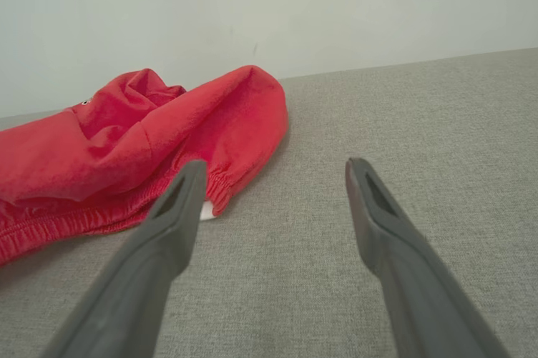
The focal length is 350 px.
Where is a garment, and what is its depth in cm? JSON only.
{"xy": [116, 162], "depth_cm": 21.5}
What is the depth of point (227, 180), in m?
0.24
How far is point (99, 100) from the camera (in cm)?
28.3
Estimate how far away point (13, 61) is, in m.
0.65
